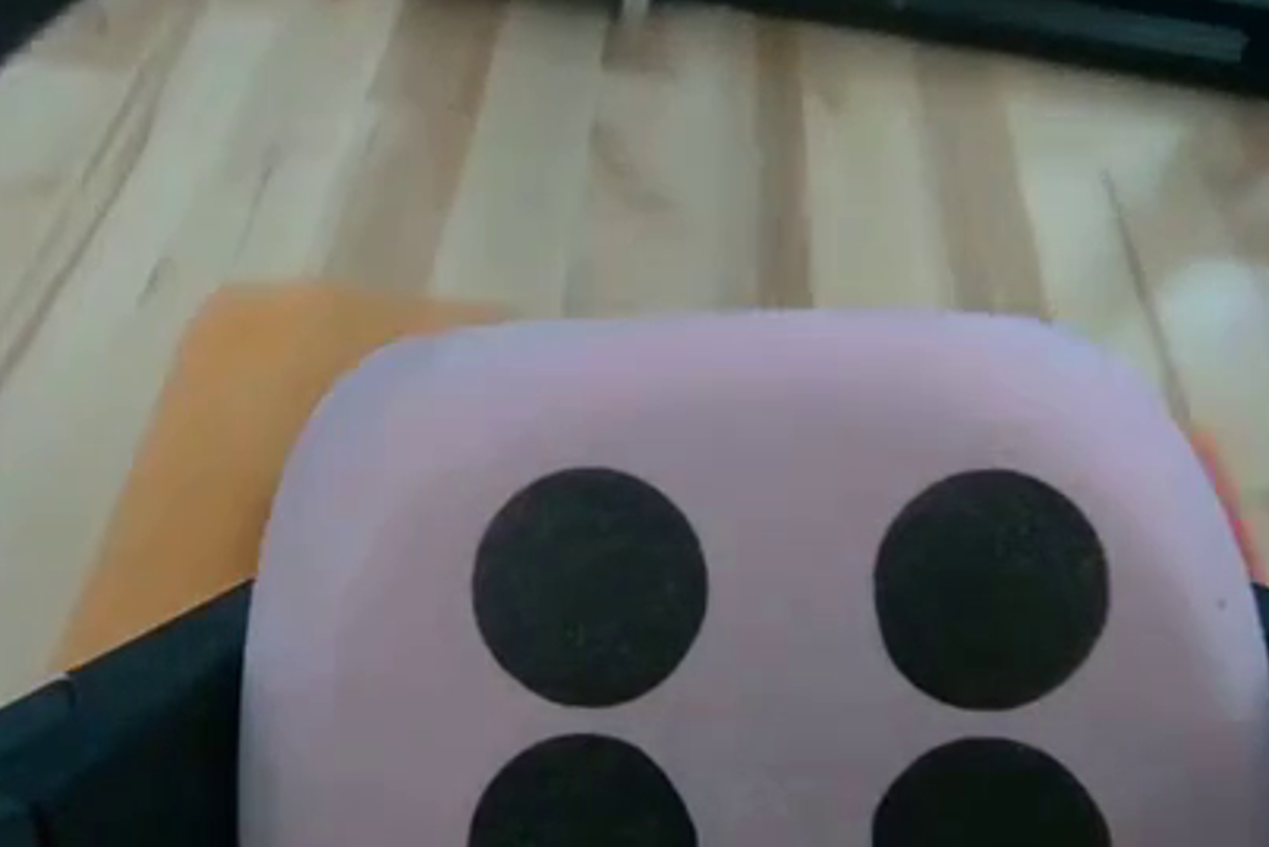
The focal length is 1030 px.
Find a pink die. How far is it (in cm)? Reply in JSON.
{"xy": [757, 650], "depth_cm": 7.3}
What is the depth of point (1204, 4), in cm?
49.0
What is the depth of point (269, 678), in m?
0.075
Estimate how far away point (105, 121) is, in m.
0.368
